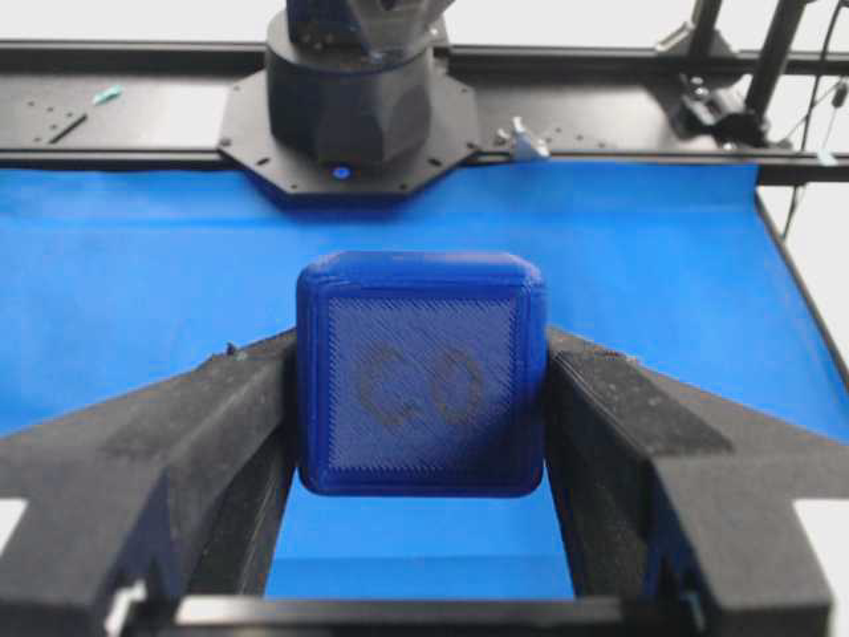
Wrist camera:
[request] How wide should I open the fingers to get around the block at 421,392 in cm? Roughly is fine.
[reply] 4
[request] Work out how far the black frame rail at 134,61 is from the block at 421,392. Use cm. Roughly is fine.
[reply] 71
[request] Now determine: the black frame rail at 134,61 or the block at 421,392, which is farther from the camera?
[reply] black frame rail
